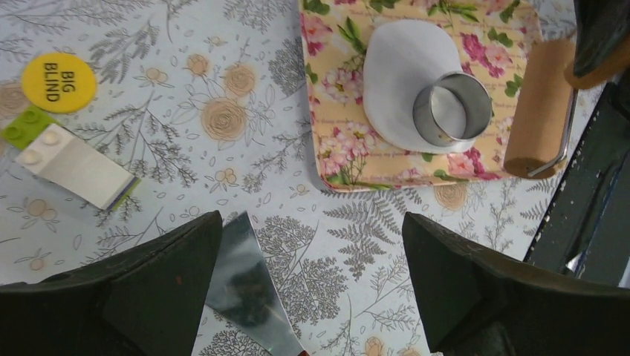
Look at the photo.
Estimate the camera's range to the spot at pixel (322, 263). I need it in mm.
Estimated at 290 mm.

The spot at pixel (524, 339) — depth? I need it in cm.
6.3 cm from the camera.

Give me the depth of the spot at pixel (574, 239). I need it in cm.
Maybe 36.6 cm.

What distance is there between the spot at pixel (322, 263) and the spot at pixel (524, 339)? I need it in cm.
Looks like 23.4 cm.

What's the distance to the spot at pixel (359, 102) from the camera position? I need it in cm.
Close to 31.8 cm.

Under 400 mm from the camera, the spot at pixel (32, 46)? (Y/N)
Y.

